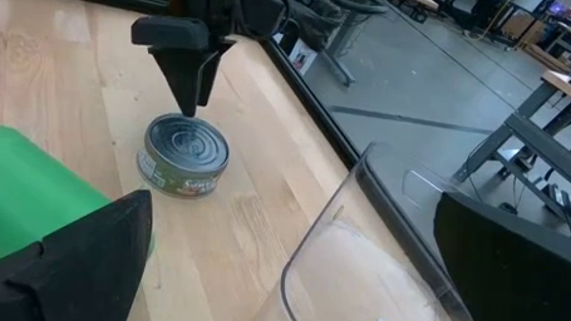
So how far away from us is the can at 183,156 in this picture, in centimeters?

Approximately 36.7 centimeters.

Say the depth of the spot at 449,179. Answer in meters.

Approximately 2.709 meters.

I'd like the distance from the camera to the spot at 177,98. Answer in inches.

That's 15.3 inches.

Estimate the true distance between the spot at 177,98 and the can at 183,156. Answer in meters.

The distance is about 0.063 meters.

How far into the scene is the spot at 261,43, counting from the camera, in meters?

Its depth is about 0.728 meters.

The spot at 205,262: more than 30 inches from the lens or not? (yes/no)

no

